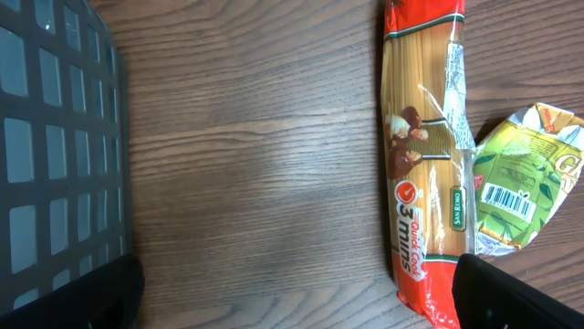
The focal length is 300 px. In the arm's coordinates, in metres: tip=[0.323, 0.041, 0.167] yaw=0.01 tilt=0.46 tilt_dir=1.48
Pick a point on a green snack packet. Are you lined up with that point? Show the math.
Green snack packet: pixel (527, 161)
Going straight down, the gripper lands at: (282, 203)
Gap right in the picture ≈ 0.196 m
Gap up in the picture ≈ 0.039 m
Picture right, in the arm's axes = (cos(yaw), sin(yaw)) = (cos(0.01), sin(0.01)) = (1.000, 0.010)
Picture up, in the arm's axes = (-sin(yaw), cos(yaw)) = (-0.010, 1.000)
Move = gap right · picture right + gap up · picture up = 0.196 · (1.000, 0.010) + 0.039 · (-0.010, 1.000) = (0.196, 0.041) m
New position = tip + move = (0.323, 0.041) + (0.196, 0.041) = (0.519, 0.082) m
Distance to move = √(0.196² + 0.041²) = 0.200 m
Lined up (within 0.02 m)? 0.200 ≥ 0.02, so no
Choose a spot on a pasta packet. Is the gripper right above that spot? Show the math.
Pasta packet: pixel (429, 136)
Going straight down, the gripper lands at: (282, 203)
Gap right in the picture ≈ 0.110 m
Gap up in the picture ≈ 0.057 m
Picture right, in the arm's axes = (cos(yaw), sin(yaw)) = (cos(0.01), sin(0.01)) = (1.000, 0.010)
Picture up, in the arm's axes = (-sin(yaw), cos(yaw)) = (-0.010, 1.000)
Move = gap right · picture right + gap up · picture up = 0.110 · (1.000, 0.010) + 0.057 · (-0.010, 1.000) = (0.109, 0.058) m
New position = tip + move = (0.323, 0.041) + (0.109, 0.058) = (0.432, 0.099) m
Distance to move = √(0.109² + 0.058²) = 0.123 m
Lined up (within 0.02 m)? 0.123 ≥ 0.02, so no
